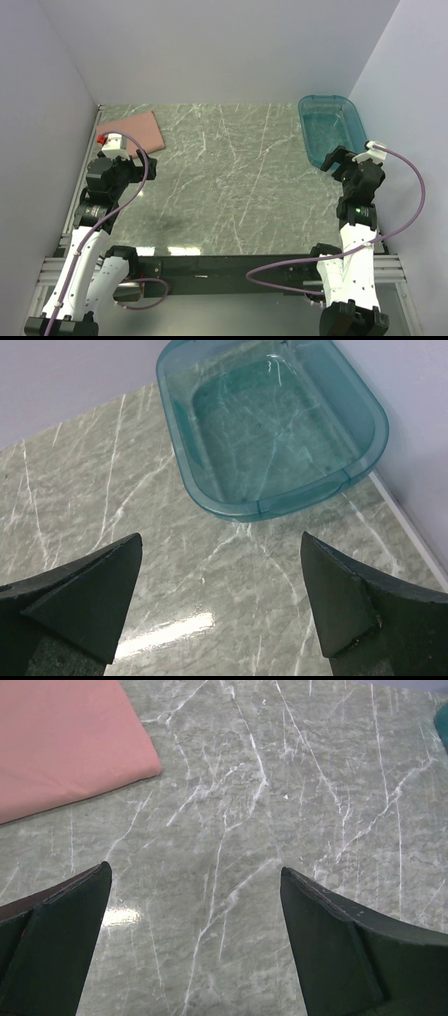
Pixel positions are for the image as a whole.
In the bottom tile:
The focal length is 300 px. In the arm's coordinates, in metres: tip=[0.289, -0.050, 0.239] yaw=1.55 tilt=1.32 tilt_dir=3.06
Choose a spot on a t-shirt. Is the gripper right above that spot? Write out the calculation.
T-shirt: at (41, 738)
Where the gripper would land: (158, 930)
Offset right in the image ≈ -0.177 m
Offset up in the image ≈ 0.234 m
Image right, in the arm's axes = (cos(yaw), sin(yaw)) = (cos(1.55), sin(1.55)) = (0.021, 1.000)
Image up, in the arm's axes = (-sin(yaw), cos(yaw)) = (-1.000, 0.021)
Move = offset right × image right + offset up × image up = -0.177 × (0.021, 1.000) + 0.234 × (-1.000, 0.021) = (-0.238, -0.172) m
Goal = tip + move = (0.289, -0.050) + (-0.238, -0.172) = (0.051, -0.222) m
Length of the move = √((-0.238)² + (-0.172)²) = 0.294 m
Lined up (within 0.02 m)? 0.294 ≥ 0.02, so no
